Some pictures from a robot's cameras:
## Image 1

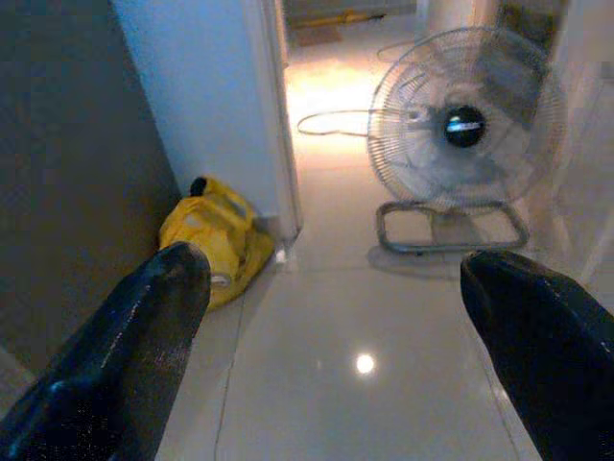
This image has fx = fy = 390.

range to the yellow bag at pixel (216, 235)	92.5 cm
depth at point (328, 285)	104.0 cm
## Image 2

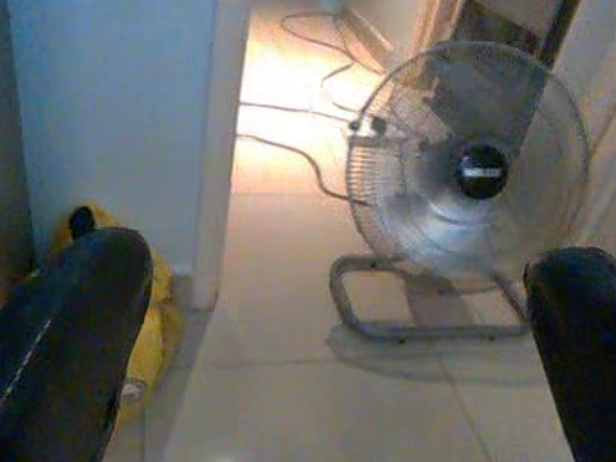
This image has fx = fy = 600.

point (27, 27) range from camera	79.3 cm
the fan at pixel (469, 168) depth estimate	107.3 cm
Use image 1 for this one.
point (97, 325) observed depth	6.7 cm
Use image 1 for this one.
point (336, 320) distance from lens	95.5 cm
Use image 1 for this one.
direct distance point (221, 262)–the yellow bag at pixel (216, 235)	6.5 cm
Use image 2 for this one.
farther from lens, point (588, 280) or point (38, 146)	point (38, 146)
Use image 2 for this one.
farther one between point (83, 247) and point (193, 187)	point (193, 187)
